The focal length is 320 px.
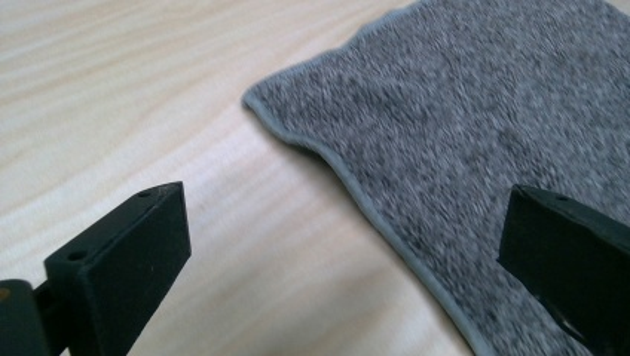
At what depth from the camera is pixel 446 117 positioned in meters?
0.171

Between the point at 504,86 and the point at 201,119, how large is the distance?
0.169 meters

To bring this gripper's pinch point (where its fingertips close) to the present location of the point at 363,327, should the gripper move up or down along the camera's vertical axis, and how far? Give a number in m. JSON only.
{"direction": "down", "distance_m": 0.049}

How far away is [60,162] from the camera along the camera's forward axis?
133mm

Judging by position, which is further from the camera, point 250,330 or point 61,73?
point 61,73

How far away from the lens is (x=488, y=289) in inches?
5.29

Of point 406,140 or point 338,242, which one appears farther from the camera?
point 406,140

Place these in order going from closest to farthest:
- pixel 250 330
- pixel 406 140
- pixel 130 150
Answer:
pixel 250 330 < pixel 130 150 < pixel 406 140

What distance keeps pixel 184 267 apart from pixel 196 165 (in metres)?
0.044

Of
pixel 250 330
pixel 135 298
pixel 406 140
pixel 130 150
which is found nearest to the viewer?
pixel 135 298

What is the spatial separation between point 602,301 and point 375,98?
0.127 meters

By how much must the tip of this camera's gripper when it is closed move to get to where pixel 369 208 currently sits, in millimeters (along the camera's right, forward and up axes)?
(14, 29, -6)

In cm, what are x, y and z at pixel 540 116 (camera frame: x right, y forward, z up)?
(12.7, 18.0, 3.5)

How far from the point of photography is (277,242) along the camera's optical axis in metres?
0.131

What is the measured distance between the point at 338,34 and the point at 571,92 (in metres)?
0.144

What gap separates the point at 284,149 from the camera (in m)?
0.150

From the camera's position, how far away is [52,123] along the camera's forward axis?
0.459 feet

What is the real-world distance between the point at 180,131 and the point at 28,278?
7.7 cm

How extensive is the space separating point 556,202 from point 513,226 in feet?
0.041

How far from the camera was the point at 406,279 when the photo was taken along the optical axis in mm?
132

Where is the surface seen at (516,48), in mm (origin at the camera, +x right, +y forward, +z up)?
(128, 203, 83)

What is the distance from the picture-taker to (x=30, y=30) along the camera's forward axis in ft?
0.522

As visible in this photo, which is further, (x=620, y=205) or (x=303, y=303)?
(x=620, y=205)

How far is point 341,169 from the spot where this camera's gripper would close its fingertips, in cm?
3.3

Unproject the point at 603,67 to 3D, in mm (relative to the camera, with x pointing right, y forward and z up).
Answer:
(185, 206, 71)

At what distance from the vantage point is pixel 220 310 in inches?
4.64

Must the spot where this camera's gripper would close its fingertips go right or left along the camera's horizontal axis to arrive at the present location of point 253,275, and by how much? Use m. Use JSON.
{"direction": "left", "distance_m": 0.034}
